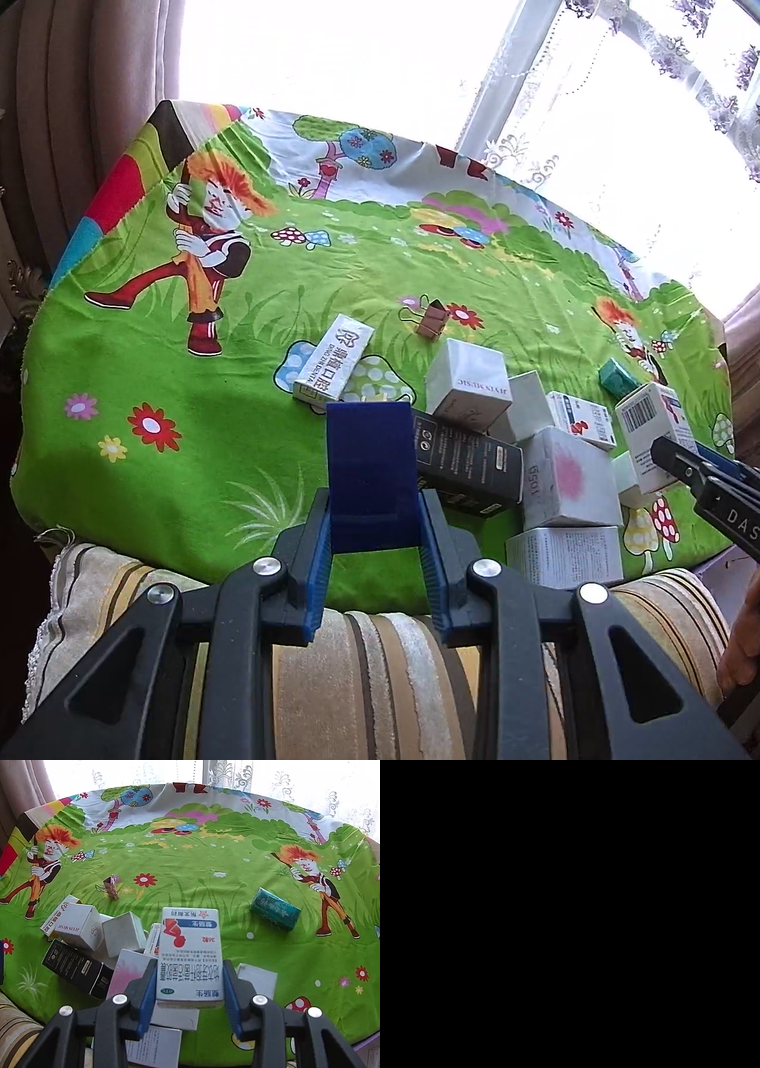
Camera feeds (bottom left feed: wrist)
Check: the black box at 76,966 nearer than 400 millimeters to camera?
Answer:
yes
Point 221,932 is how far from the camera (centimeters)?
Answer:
approx. 24.7 centimeters
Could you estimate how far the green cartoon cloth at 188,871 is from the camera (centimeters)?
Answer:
approx. 32.0 centimeters
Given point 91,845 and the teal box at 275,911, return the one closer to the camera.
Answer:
the teal box at 275,911
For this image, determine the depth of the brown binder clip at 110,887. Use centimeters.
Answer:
approx. 26.3 centimeters
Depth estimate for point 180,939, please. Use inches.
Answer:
approx. 4.7 inches
